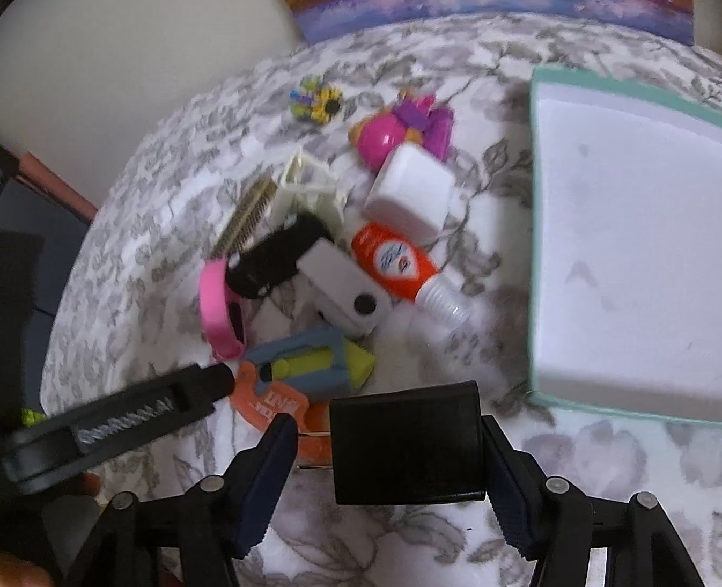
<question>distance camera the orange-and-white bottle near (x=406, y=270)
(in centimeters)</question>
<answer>I'd say 16.1 centimeters.</answer>
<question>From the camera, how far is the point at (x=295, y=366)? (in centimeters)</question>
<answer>That's 16.6 centimeters.</answer>
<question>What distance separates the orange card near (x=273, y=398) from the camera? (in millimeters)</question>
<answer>160 millimeters.</answer>
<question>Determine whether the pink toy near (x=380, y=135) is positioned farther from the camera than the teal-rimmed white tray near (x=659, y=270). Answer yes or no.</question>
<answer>yes</answer>
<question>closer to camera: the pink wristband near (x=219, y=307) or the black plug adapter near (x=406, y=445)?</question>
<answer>The black plug adapter is the nearer one.</answer>
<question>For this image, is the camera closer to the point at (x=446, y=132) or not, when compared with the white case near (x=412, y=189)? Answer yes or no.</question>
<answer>no</answer>
